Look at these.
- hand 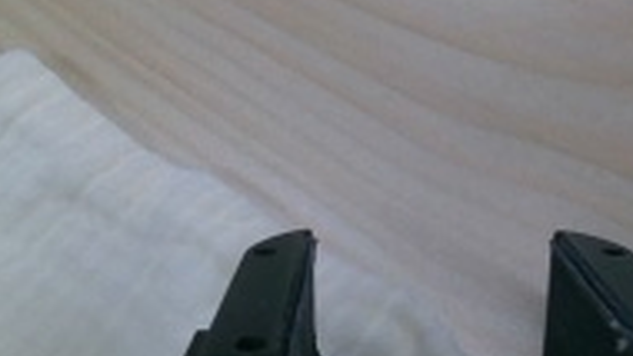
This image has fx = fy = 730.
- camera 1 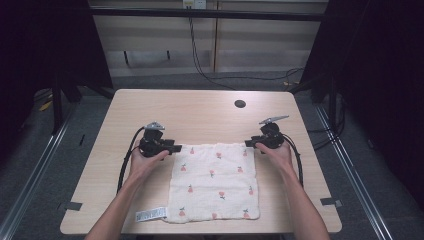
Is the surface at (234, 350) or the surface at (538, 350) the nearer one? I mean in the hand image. the surface at (234, 350)
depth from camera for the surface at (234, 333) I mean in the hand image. 7.3cm
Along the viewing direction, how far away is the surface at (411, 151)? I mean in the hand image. 13.6cm
